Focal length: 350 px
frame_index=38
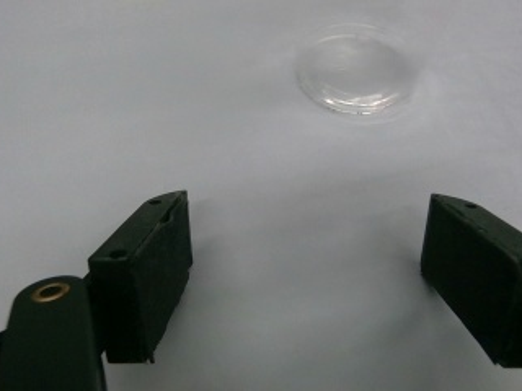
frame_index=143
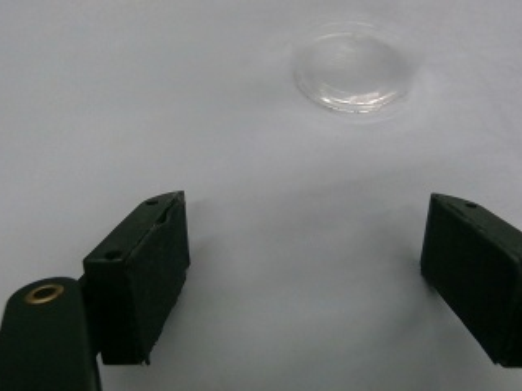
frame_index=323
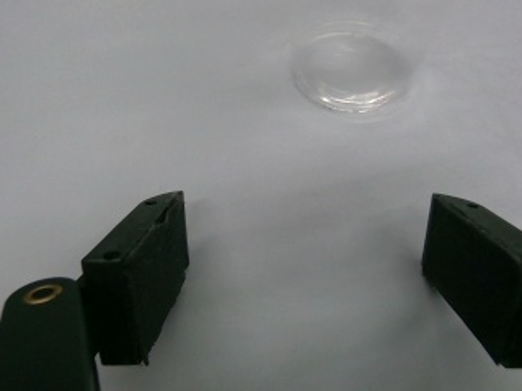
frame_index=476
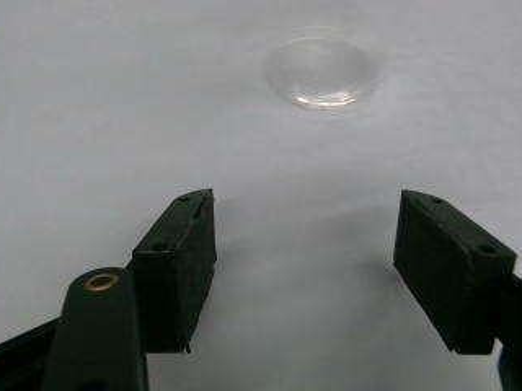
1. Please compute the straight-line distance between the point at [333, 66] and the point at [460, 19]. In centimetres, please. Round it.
8 centimeters
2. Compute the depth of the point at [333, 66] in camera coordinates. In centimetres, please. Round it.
16 centimeters
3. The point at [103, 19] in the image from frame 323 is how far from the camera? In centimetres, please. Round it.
16 centimeters
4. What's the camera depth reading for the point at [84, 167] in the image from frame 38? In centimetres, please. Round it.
12 centimeters
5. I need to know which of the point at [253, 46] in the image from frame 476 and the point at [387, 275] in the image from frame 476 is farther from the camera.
the point at [253, 46] in the image from frame 476
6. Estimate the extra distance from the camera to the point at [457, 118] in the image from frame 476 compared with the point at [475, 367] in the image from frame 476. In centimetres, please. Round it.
5 centimeters
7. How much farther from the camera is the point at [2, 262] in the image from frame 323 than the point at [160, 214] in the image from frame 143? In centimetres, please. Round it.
3 centimeters
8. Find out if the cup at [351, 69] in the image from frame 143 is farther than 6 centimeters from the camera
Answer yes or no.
yes
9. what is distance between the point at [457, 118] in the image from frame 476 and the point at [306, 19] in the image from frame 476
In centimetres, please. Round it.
9 centimeters
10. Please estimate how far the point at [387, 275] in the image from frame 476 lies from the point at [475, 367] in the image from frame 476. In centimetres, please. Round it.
3 centimeters
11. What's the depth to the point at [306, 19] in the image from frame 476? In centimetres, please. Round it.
17 centimeters
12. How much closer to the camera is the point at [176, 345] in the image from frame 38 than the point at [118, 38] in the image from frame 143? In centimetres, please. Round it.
6 centimeters
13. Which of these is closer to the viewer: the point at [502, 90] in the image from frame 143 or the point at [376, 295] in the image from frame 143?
the point at [376, 295] in the image from frame 143
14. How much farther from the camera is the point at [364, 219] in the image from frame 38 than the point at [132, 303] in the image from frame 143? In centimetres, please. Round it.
5 centimeters
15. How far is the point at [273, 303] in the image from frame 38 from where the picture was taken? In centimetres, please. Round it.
10 centimeters
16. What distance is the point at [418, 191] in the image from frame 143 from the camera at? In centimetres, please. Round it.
12 centimeters
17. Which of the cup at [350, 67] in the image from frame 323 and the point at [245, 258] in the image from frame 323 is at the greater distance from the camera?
the cup at [350, 67] in the image from frame 323
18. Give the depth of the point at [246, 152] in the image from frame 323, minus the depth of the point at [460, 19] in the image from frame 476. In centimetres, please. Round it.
-5 centimeters
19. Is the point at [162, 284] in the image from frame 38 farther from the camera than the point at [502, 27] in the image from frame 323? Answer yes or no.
no
